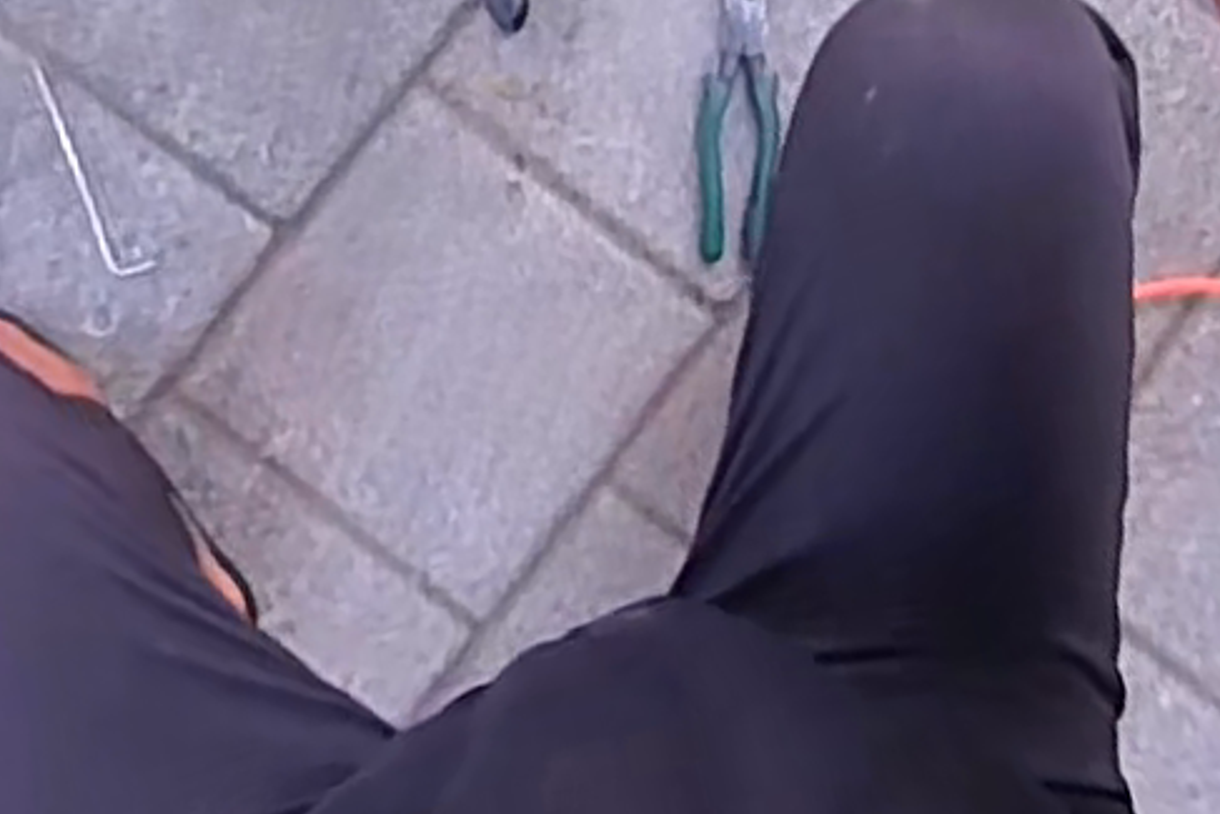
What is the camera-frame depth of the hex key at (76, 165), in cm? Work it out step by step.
Opposite edges: (29, 62), (152, 272)
Real size across the line of sight ≈ 15.2 cm
Size in the image = sqrt((152 - 29)^2 + (272 - 62)^2) = 243 px
Focal length ≈ 1580 px
Depth = focal length * real size / size in the image = 1580 * 15.2 / 243 = 98.8 cm
